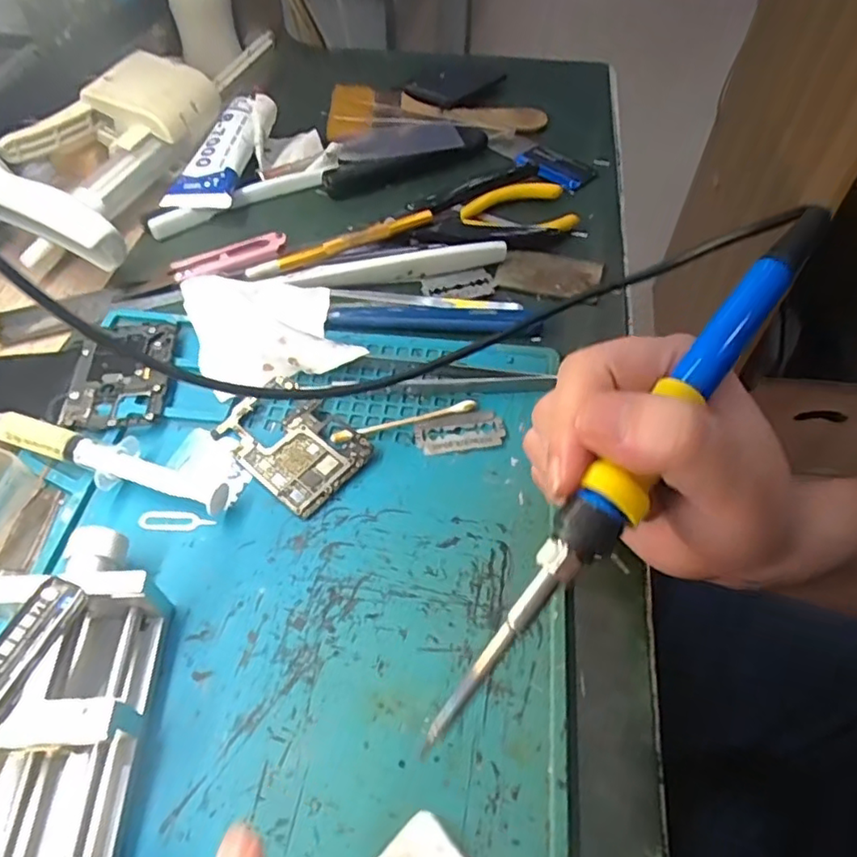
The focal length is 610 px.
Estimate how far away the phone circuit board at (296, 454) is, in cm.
28.4
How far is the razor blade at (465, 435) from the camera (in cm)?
28.9
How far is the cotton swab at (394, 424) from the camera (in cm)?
29.1
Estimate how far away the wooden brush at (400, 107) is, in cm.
47.0
